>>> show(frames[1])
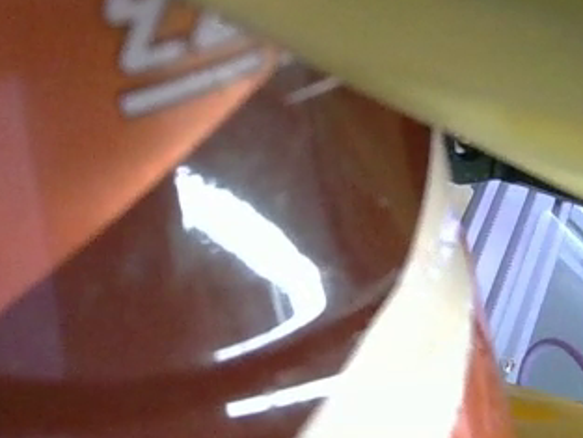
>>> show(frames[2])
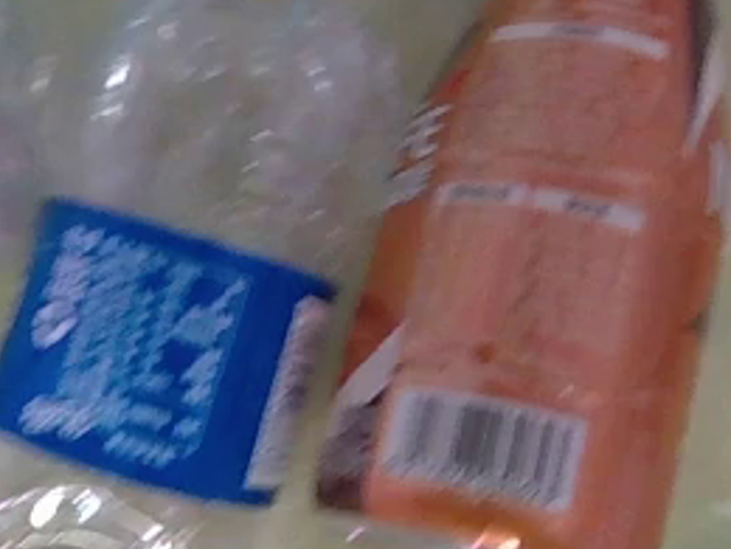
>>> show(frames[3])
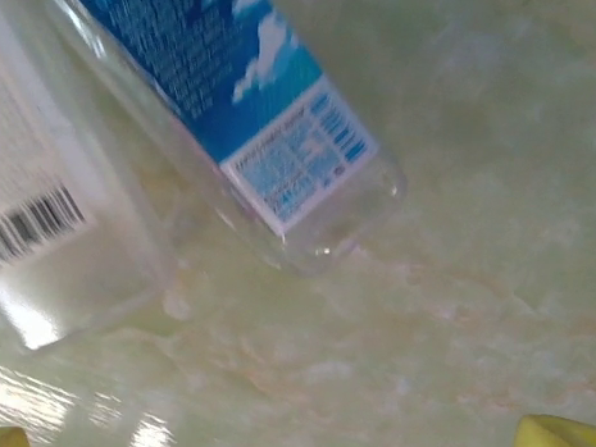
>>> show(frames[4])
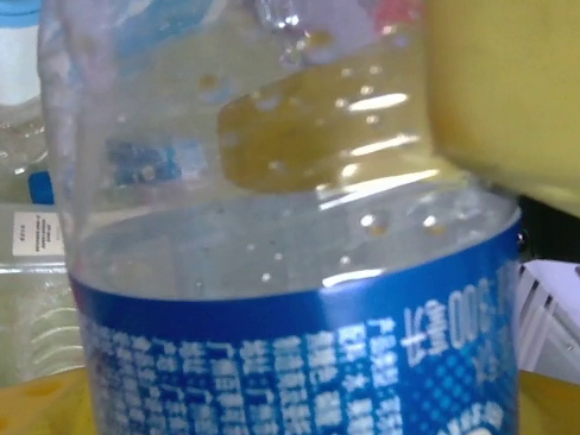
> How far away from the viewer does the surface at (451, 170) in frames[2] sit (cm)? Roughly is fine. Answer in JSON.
{"value_cm": 18}
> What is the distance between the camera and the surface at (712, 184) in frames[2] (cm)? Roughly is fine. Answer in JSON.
{"value_cm": 19}
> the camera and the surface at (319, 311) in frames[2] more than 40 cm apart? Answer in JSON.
{"value": false}
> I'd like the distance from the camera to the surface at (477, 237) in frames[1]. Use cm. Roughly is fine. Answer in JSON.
{"value_cm": 63}
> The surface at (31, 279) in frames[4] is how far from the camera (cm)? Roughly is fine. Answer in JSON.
{"value_cm": 37}
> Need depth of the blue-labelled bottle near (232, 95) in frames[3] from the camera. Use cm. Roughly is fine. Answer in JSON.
{"value_cm": 14}
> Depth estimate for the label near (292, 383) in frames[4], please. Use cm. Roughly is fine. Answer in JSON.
{"value_cm": 5}
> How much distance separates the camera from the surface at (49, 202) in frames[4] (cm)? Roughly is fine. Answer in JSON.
{"value_cm": 37}
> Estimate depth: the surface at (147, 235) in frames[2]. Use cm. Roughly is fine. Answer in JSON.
{"value_cm": 18}
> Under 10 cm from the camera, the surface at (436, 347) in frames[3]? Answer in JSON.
{"value": false}
